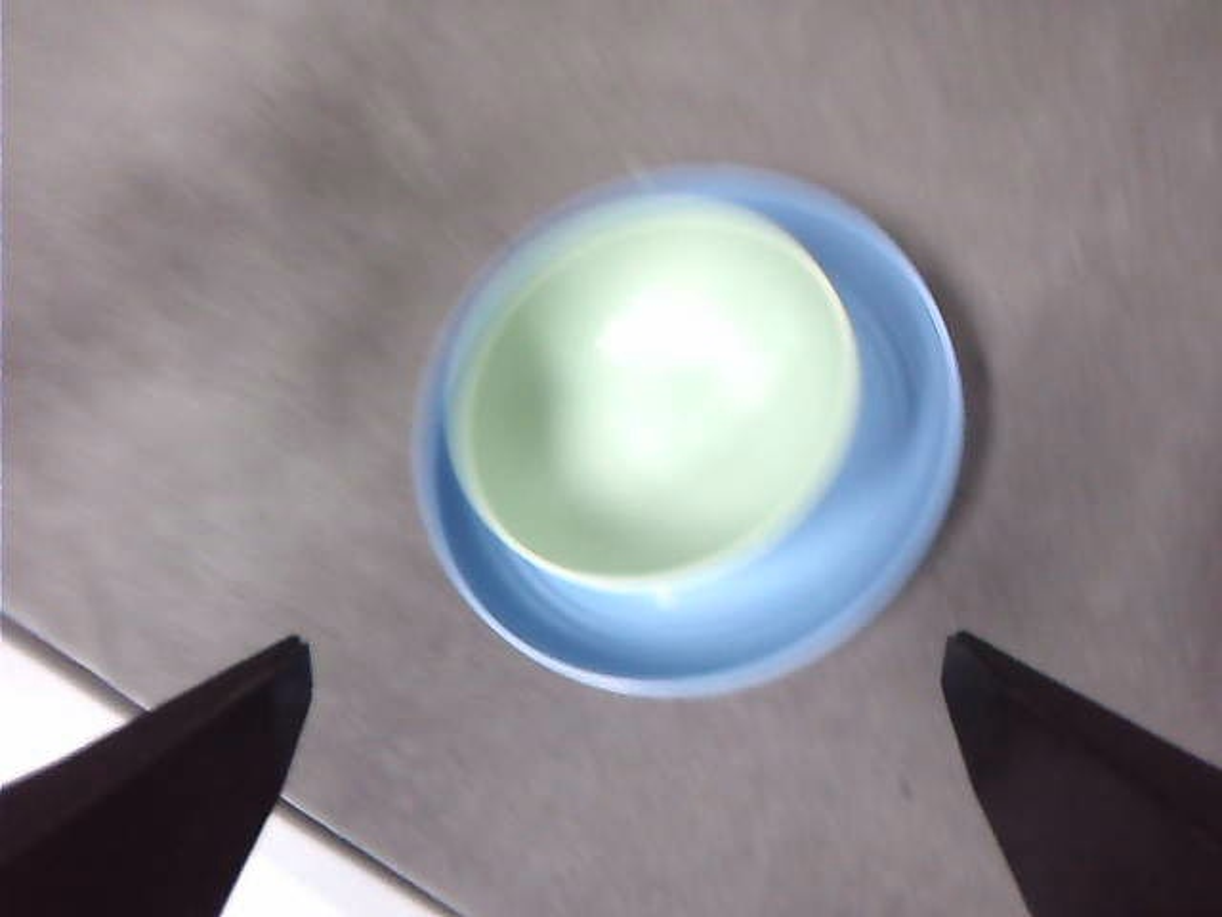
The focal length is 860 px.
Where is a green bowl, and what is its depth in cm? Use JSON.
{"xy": [655, 386], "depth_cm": 34.3}
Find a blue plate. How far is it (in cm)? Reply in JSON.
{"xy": [728, 631], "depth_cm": 30.9}
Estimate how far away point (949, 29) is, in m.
0.359
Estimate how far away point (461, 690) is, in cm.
33.6
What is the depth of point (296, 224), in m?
0.430
